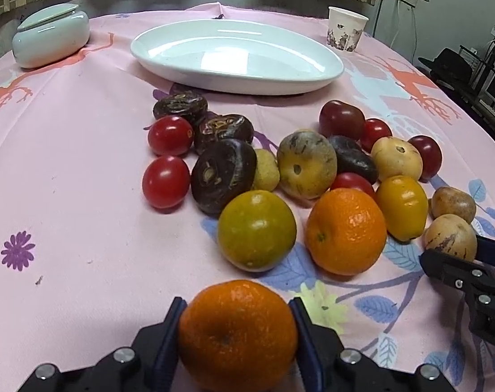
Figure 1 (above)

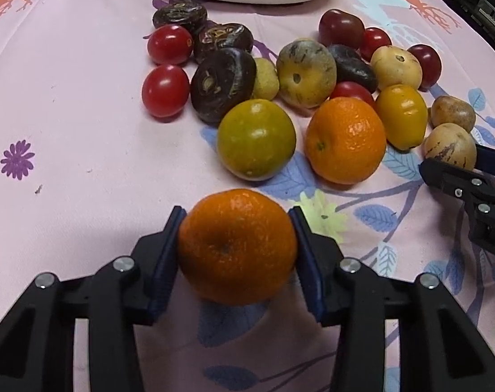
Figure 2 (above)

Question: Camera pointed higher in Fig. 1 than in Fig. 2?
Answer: yes

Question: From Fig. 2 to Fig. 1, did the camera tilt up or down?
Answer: up

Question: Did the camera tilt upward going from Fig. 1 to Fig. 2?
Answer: no

